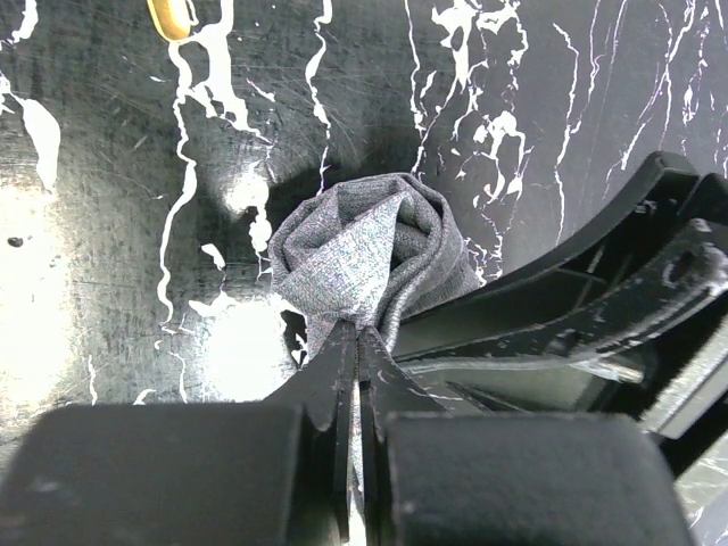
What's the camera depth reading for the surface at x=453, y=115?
about 19.5cm

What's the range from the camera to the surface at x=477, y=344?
about 14.0cm

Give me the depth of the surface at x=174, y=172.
about 15.6cm

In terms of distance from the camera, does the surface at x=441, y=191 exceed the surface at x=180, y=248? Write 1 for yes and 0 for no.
1

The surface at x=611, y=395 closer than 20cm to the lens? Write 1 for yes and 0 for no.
1

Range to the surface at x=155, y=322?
about 16.8cm

